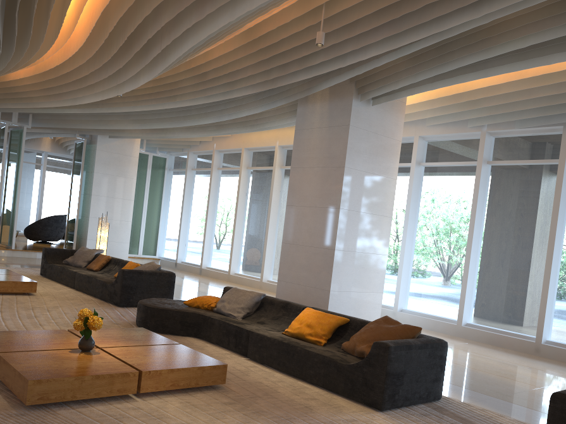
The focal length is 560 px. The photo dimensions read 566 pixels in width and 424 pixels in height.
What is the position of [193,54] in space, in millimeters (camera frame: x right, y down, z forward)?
(-1261, -2217, 8141)

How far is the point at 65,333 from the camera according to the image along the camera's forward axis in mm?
5265

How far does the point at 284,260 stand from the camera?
9.21 metres

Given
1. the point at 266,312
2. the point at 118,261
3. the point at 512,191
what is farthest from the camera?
the point at 118,261

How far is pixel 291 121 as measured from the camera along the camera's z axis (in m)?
10.7

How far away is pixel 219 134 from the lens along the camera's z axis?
1323 cm

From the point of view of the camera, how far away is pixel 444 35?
5.66 meters

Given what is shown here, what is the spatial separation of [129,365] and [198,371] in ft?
1.79

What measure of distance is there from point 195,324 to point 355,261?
298 cm

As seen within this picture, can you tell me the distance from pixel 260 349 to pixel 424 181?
19.4 ft

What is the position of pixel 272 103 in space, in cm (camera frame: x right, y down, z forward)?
(-18, -184, 971)

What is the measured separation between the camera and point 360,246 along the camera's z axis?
8.74 meters

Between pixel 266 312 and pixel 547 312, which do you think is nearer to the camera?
pixel 266 312

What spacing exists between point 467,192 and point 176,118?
6.46 m

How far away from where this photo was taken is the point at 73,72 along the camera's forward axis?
10629 millimetres

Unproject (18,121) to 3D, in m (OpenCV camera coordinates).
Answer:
(-7.16, -2.43, 15.64)

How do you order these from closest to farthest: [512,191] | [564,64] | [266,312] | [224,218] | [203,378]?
1. [203,378]
2. [266,312]
3. [564,64]
4. [512,191]
5. [224,218]

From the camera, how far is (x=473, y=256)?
30.8 ft

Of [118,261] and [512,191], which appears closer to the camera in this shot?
[512,191]

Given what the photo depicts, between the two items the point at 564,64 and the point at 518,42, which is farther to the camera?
the point at 564,64

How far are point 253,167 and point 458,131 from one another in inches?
239

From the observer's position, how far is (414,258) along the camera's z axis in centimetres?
1046

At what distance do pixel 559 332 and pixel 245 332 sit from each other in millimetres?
5135
